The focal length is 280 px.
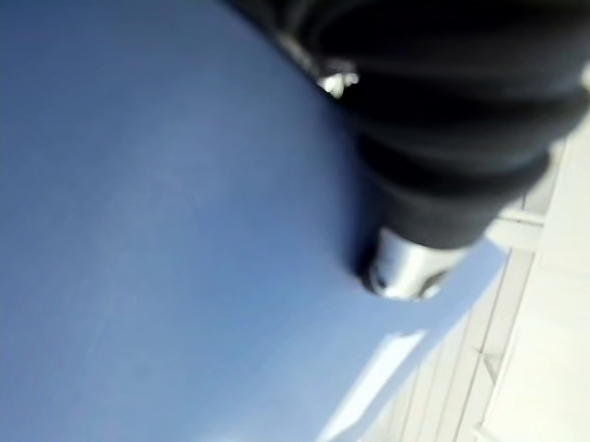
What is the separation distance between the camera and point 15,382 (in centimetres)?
6.1

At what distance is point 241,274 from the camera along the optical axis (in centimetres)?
7.7

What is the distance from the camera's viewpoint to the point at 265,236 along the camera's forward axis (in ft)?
0.247

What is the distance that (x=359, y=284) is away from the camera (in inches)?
3.89

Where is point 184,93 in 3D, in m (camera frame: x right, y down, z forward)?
(-0.022, -0.025, 0.053)

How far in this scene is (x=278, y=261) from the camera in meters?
0.081

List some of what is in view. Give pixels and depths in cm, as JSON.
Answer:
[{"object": "blue cover", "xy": [138, 229], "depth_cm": 6.2}]

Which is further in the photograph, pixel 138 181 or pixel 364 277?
pixel 364 277

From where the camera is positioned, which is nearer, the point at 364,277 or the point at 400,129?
the point at 400,129

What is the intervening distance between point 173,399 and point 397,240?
82 mm

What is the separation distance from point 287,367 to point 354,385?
0.044 metres

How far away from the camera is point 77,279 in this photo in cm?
6.1

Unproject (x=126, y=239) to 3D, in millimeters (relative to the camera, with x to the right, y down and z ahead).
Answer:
(-39, 3, 62)

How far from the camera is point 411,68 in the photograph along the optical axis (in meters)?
0.045

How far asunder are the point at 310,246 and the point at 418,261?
30 millimetres

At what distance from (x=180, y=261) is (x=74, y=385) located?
4.1 centimetres

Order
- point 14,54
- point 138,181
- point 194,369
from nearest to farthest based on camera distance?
point 14,54
point 138,181
point 194,369

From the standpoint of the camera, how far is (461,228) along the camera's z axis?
0.064 meters
